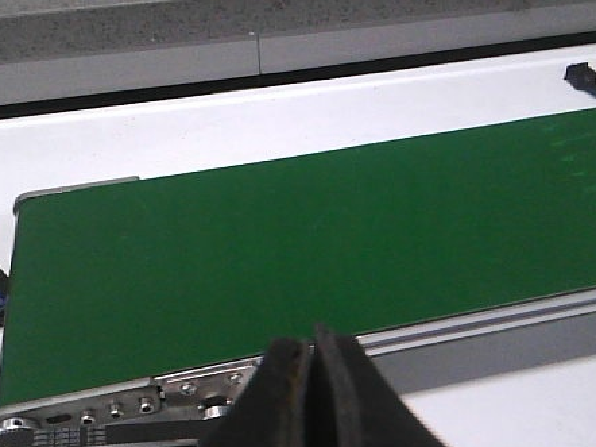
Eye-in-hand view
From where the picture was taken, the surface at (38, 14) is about 21 inches away.
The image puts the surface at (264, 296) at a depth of 14 inches.
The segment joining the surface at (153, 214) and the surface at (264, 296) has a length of 4 inches.
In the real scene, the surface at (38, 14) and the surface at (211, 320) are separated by 13 inches, point to point.
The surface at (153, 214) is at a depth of 16 inches.
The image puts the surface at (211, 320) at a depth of 14 inches.
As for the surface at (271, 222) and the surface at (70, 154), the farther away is the surface at (70, 154).
